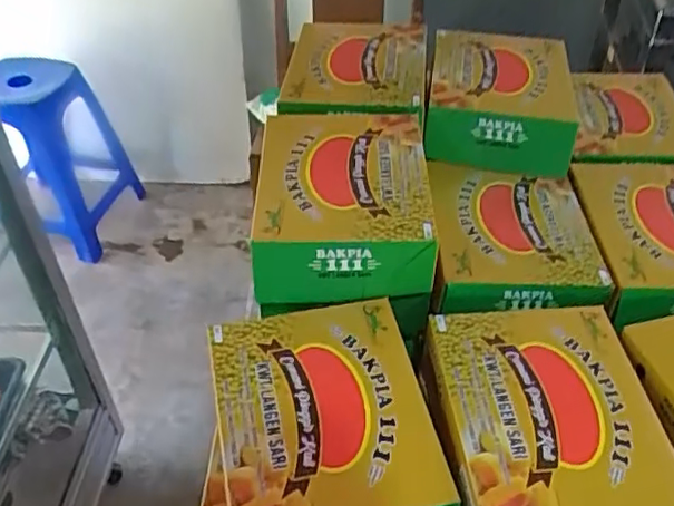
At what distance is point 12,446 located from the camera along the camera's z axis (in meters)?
1.139

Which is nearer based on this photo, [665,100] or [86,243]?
[665,100]

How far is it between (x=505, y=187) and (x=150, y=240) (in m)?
1.501

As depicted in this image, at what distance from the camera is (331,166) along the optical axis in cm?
60.8

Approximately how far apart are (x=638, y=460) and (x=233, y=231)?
1.598 meters

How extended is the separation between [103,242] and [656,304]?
5.446ft

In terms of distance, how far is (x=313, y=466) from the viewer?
15.26 inches

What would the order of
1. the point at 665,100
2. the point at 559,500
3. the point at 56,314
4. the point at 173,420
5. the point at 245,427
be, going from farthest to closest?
1. the point at 173,420
2. the point at 56,314
3. the point at 665,100
4. the point at 245,427
5. the point at 559,500

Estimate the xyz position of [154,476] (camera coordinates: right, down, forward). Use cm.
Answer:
(-35.5, 43.5, 134.6)

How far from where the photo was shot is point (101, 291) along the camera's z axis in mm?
1687

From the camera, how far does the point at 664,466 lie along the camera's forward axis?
38.0cm

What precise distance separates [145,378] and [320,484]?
1.246 meters

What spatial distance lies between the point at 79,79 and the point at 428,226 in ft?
5.360

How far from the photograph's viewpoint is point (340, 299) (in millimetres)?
483

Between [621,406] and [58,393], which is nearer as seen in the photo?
[621,406]

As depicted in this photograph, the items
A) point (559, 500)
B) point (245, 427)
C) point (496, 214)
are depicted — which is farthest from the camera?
point (496, 214)

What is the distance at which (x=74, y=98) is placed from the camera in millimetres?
1777

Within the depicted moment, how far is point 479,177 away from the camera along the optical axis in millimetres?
566

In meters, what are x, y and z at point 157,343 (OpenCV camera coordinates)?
(-0.419, 0.213, 1.618)

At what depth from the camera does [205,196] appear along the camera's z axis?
202.3 cm

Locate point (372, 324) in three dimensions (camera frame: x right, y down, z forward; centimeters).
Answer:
(2.4, 4.8, 46.0)

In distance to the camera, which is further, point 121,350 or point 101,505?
point 121,350

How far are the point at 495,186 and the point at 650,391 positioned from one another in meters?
0.207
